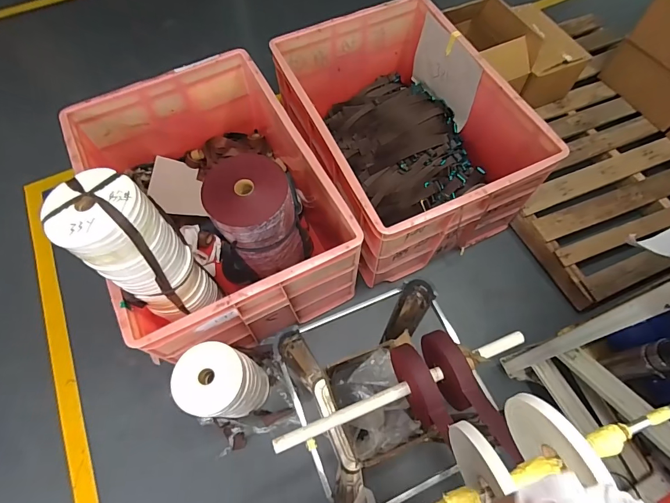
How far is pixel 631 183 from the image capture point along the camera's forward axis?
147.0 centimetres

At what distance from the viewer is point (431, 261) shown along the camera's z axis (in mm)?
1424

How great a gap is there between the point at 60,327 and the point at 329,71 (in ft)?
4.515

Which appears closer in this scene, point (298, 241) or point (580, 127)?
point (298, 241)

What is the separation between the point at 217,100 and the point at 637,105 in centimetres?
172.2

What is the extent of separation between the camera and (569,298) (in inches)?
52.20

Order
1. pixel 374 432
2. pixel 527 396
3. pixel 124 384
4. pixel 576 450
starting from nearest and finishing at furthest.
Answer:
pixel 576 450 → pixel 527 396 → pixel 374 432 → pixel 124 384

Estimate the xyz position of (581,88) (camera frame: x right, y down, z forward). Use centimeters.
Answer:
(111.1, -73.4, 169.6)

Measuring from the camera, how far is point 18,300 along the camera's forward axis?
142.1cm

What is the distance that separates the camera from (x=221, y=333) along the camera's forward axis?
103.2cm

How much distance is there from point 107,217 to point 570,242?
1.410 meters

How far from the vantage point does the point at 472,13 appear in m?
1.503

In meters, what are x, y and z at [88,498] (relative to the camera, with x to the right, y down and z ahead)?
(-0.717, 0.716, 1.095)

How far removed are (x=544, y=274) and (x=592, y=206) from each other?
11.76 inches

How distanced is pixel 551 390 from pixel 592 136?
1082 mm

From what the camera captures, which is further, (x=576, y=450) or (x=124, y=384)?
(x=124, y=384)

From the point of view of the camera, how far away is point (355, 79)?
1598 millimetres

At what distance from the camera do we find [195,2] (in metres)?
2.366

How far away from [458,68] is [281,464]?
1439 millimetres

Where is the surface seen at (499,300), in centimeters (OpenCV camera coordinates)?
(61.2, 18.1, 140.3)

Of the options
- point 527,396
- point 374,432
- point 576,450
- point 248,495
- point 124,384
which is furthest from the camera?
point 124,384

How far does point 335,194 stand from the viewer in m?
1.019
